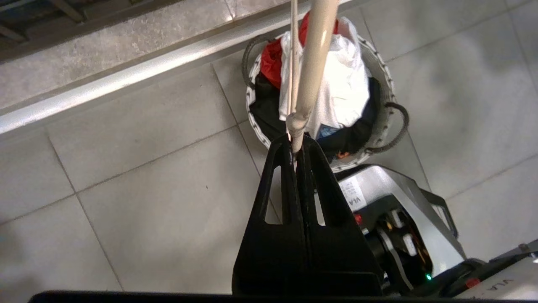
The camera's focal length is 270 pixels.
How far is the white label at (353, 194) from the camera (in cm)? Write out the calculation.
Physical size ≈ 9.7 cm
Edge pixels: (346, 178), (360, 208)
Apparent size = √((360 - 346)² + (208 - 178)²) = 33 px
Depth = focal length · physical size / apparent size = 270 · 9.7 / 33 = 79.4 cm
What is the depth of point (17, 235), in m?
0.918
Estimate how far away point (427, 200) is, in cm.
82.4
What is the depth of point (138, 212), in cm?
96.2
